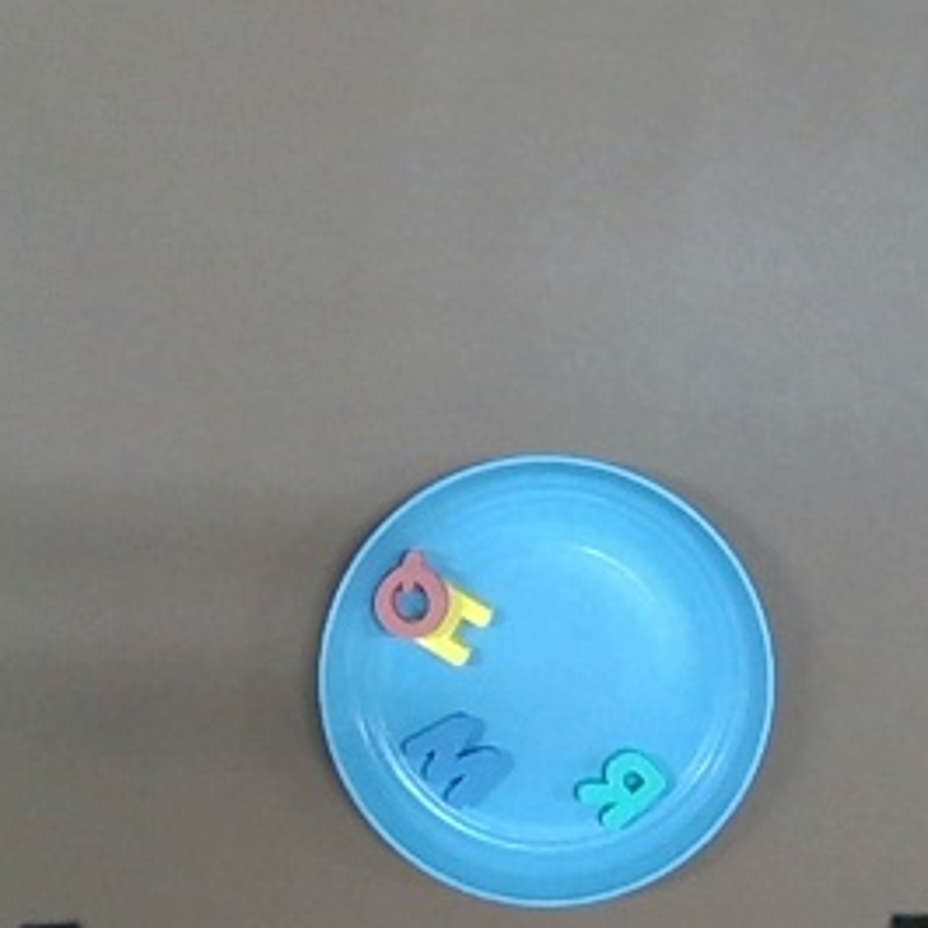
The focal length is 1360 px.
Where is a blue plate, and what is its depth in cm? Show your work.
Location: (548, 667)
Edges: (320, 681), (772, 681)
Size in the image = 772 - 320 = 452 px
Physical size ≈ 19.7 cm
Distance from the camera = focal length * physical size / size in the image = 1360 * 19.7 / 452 = 59.3 cm
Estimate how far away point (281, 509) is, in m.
0.610
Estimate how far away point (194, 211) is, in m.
0.606
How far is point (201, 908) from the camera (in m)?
0.617
